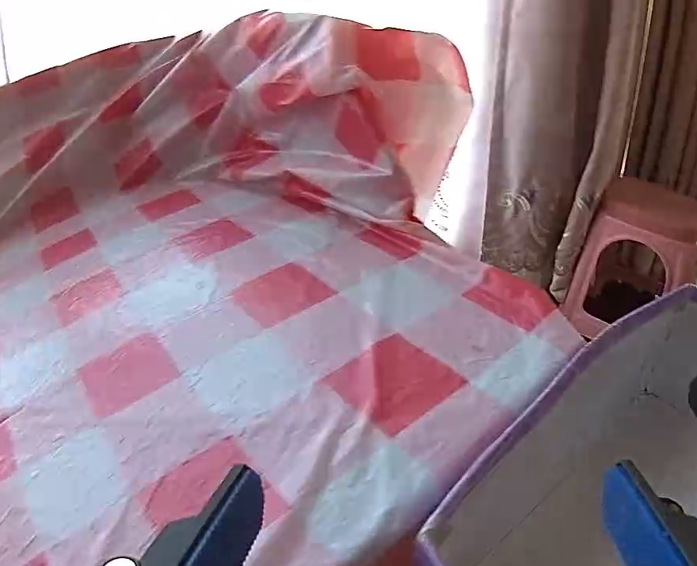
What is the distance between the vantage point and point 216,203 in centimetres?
46.2

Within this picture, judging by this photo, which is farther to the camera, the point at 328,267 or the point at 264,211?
the point at 264,211

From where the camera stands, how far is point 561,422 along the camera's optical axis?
0.843 ft

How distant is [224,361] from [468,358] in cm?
13.7

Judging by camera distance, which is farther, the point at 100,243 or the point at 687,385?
the point at 100,243

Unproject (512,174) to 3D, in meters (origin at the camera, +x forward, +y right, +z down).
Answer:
(1.073, 0.372, -0.260)

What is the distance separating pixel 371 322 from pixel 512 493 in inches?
5.10

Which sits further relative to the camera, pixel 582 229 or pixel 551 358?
pixel 582 229

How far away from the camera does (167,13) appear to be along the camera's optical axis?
624 mm

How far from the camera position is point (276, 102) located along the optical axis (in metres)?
0.416

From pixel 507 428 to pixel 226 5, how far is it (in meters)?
0.744

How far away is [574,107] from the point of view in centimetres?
94.2

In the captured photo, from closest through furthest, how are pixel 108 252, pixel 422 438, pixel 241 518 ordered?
1. pixel 241 518
2. pixel 422 438
3. pixel 108 252

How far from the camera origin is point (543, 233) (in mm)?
1135

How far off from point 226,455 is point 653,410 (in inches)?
13.51

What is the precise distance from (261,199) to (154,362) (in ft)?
0.737

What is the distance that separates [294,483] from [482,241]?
1090 mm

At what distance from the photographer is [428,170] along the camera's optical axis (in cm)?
43.5

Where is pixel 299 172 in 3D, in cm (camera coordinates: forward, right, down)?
(41.9, -4.4, -9.6)

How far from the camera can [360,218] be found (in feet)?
1.266

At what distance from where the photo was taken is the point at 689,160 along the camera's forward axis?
1181 mm

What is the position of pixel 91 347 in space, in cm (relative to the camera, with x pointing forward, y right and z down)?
(28.9, -17.1, 3.6)

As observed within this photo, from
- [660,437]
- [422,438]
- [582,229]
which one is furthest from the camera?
[582,229]
